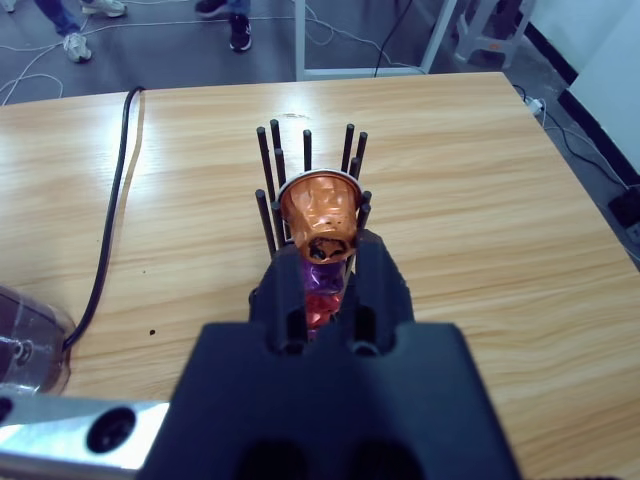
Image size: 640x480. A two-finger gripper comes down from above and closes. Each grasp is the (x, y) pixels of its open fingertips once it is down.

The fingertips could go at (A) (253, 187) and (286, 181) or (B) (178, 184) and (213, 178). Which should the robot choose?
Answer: A

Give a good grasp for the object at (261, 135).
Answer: [[248, 180], [288, 175]]

